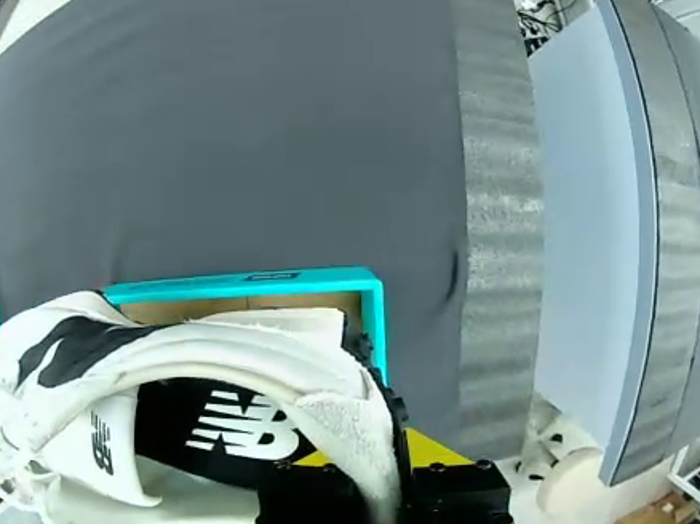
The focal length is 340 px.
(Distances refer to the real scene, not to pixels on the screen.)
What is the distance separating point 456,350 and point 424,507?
39.9 cm

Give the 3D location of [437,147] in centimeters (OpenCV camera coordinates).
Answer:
(11.0, -15.2, 41.6)

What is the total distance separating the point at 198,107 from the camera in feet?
1.308

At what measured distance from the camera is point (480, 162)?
42.0 cm

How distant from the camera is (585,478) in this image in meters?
0.818

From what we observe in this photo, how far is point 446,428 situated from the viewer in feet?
1.453

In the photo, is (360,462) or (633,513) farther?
(633,513)

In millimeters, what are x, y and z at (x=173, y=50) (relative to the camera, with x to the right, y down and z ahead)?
(-275, -329, 389)

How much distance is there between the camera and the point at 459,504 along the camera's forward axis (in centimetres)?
6.3

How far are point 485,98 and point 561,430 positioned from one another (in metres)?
1.534

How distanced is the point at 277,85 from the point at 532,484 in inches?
77.93

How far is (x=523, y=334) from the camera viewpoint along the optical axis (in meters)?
0.441

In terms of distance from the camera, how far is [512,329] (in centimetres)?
43.9

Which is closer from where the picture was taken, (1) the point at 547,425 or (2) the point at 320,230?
(2) the point at 320,230

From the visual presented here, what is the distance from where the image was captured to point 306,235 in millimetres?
416

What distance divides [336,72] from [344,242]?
232 millimetres

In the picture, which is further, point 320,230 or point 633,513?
point 633,513
